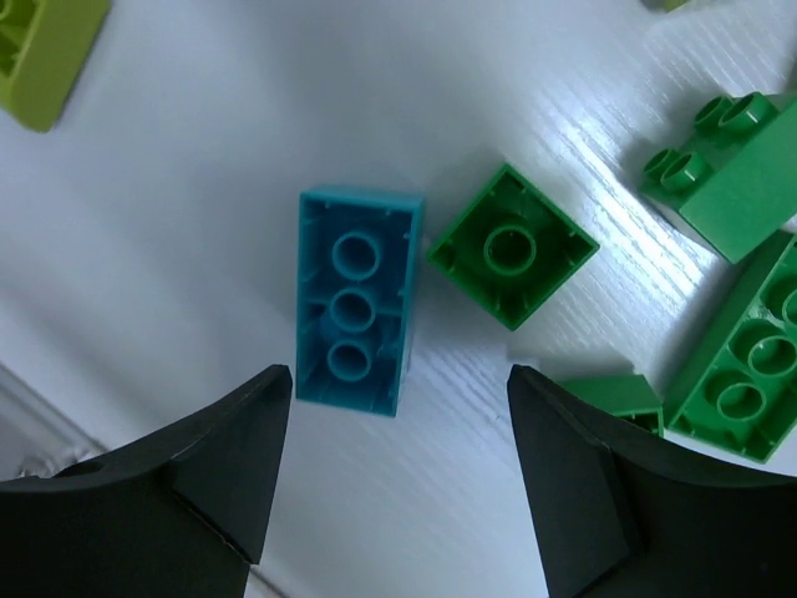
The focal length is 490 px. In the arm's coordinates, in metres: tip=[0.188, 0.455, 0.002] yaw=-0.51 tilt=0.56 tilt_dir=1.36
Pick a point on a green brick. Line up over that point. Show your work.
Green brick: at (511, 249)
Spot straight below the gripper: (398, 376)
Offset right in the image ≈ 0.031 m
Offset up in the image ≈ 0.041 m
Image right, in the arm's axes = (cos(yaw), sin(yaw)) = (cos(-0.51), sin(-0.51)) = (0.873, -0.488)
Image up, in the arm's axes = (-sin(yaw), cos(yaw)) = (0.488, 0.873)
Move = offset right · image right + offset up · image up = 0.031 · (0.873, -0.488) + 0.041 · (0.488, 0.873) = (0.047, 0.021) m
New position = tip + move = (0.188, 0.455) + (0.047, 0.021) = (0.235, 0.476) m
Distance to move = √(0.047² + 0.021²) = 0.051 m
Lined up before the move (within 0.02 m)? 0.051 ≥ 0.02, so no
